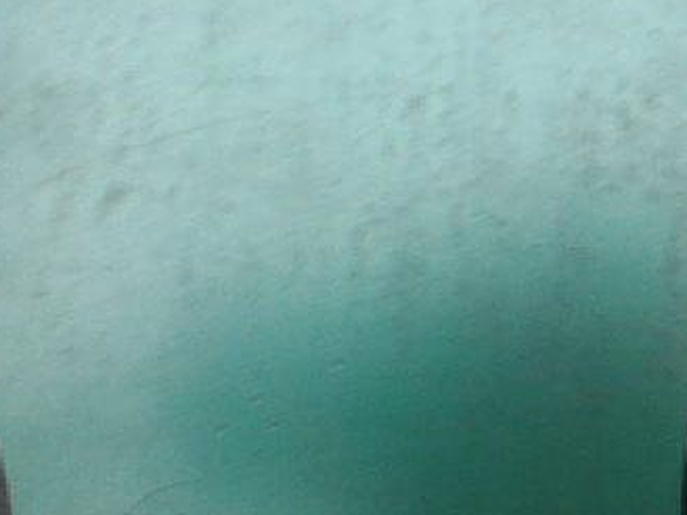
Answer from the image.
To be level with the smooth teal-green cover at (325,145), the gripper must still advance 22.6cm.
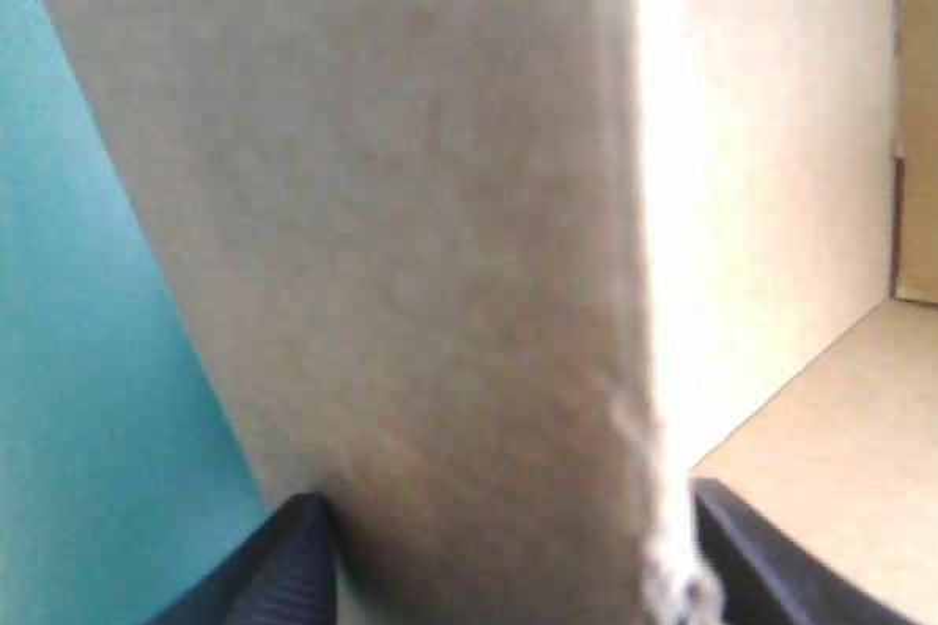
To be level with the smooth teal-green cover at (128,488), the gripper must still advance 13.0cm.
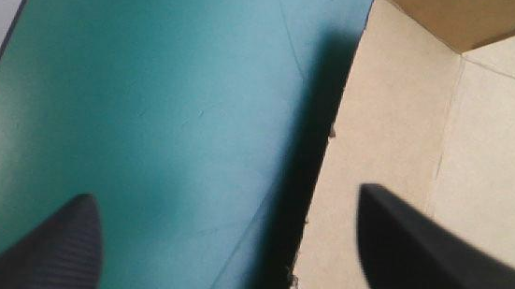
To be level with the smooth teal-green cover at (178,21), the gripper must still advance 18.3cm.
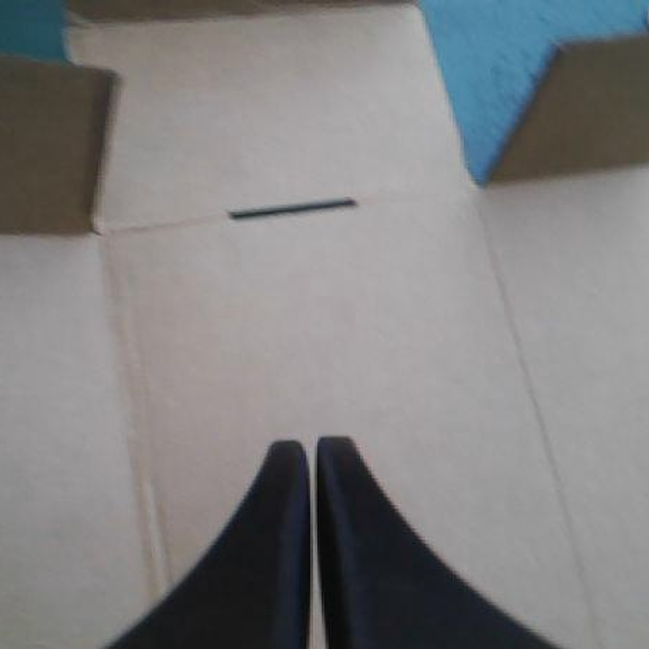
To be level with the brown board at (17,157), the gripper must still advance 19.0cm.
